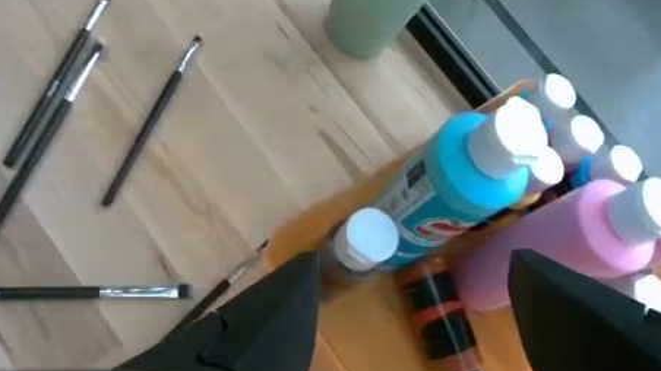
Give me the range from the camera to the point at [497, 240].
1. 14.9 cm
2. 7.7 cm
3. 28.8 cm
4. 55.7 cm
3. 28.8 cm
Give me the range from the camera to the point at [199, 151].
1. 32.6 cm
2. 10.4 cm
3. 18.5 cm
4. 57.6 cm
1. 32.6 cm
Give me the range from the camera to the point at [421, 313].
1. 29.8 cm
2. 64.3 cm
1. 29.8 cm
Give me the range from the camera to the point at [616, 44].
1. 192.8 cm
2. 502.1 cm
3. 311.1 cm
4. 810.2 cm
1. 192.8 cm
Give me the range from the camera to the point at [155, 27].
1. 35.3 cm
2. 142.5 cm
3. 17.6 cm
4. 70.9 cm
1. 35.3 cm
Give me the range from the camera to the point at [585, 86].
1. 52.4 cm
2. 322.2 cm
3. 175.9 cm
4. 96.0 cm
3. 175.9 cm
